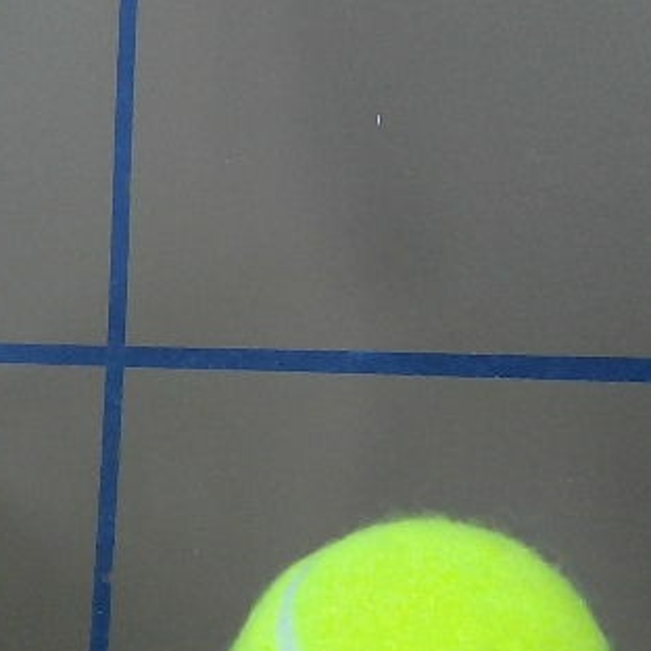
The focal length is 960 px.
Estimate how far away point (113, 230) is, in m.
0.480
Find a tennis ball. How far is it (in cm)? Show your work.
Location: (418, 616)
Edge pixels: (249, 616), (591, 616)
Size in the image = 591 − 249 = 342 px
Actual size ≈ 5.3 cm
Distance from the camera = focal length × actual size / size in the image = 960 × 5.3 / 342 = 14.9 cm
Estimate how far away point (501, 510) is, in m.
0.403
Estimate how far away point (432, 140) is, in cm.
43.4
